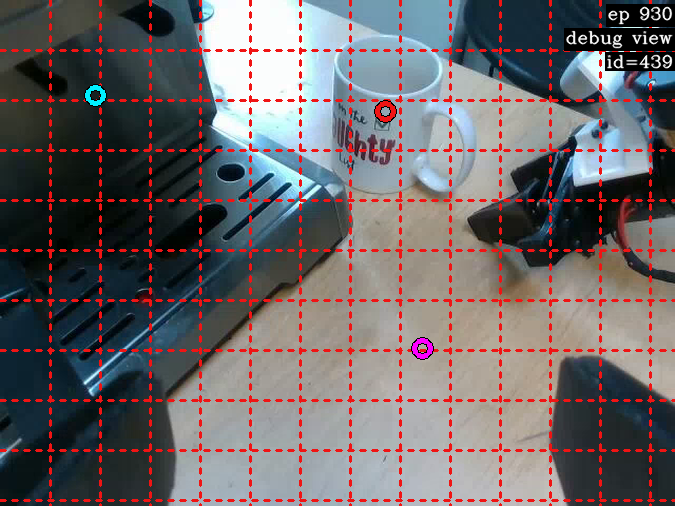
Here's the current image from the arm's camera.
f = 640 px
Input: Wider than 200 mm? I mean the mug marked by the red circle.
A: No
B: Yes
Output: A
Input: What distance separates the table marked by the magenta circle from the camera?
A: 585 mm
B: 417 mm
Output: B
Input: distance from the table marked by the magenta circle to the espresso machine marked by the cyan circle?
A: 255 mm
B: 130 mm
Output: A
